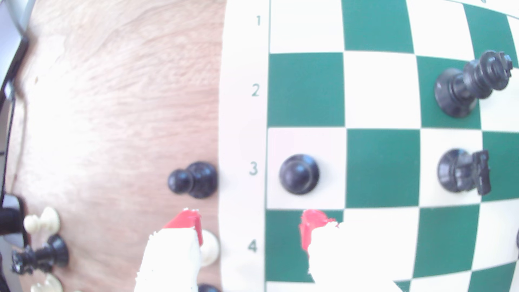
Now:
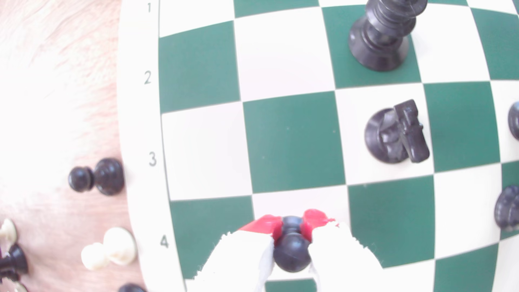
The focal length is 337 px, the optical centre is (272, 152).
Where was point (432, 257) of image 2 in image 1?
[469, 269]
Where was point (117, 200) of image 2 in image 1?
[206, 203]
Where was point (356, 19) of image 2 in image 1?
[442, 72]
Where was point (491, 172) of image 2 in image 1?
[517, 205]
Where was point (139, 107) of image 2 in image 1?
[243, 118]
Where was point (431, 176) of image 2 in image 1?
[478, 204]
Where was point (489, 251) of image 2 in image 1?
[509, 267]
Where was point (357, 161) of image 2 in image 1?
[429, 188]
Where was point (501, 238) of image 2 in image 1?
[517, 258]
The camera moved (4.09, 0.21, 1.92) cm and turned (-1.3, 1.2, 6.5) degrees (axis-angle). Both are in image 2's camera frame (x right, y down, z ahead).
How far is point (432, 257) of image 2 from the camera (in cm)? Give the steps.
Same point in image 1: (469, 269)
Lens distortion: too large to triangulate
Depth by eye ≈ 11.9 cm
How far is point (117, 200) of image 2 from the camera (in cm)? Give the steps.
Same point in image 1: (206, 203)
Lens distortion: too large to triangulate
Depth by eye ≈ 14.3 cm
